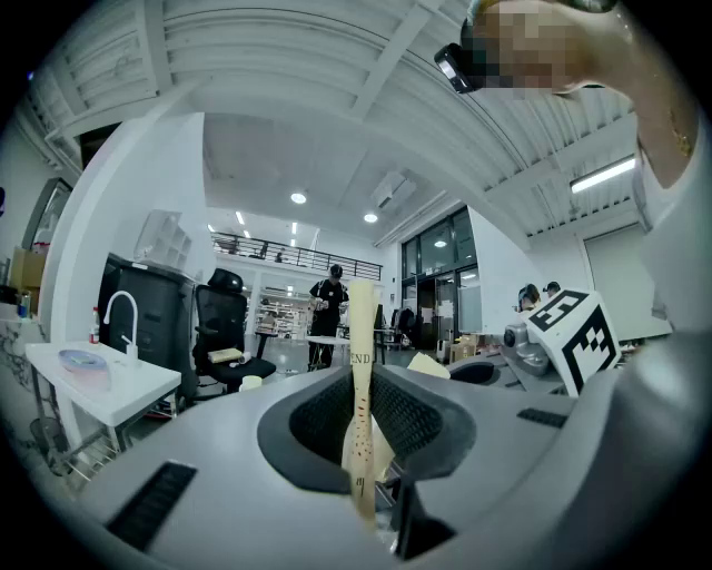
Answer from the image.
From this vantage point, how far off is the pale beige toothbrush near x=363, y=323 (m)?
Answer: 0.101 m
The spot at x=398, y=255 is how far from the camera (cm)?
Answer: 589.5 cm
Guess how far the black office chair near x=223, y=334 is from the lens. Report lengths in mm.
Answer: 1093 mm
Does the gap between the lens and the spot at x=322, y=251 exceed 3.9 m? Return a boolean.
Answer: true
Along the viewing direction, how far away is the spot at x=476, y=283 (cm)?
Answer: 337.5 cm
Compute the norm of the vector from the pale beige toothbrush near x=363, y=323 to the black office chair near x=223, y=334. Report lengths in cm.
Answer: 147.9 cm
